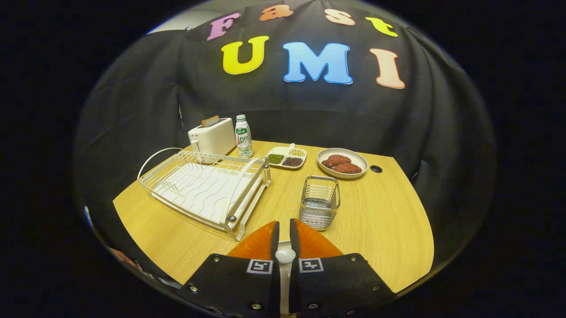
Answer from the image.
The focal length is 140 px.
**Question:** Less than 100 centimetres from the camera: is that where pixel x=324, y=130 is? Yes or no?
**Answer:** yes

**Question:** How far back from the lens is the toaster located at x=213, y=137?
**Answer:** 50.8 centimetres

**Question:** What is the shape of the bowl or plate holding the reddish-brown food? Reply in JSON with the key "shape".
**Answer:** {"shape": "round"}

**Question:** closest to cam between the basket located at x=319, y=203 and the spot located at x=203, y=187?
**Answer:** the basket

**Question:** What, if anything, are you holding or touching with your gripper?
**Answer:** My gripper seems to be holding a slim, silvery object with a rounded end between its orange fingers.

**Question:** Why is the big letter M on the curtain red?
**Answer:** It's blue, not red.

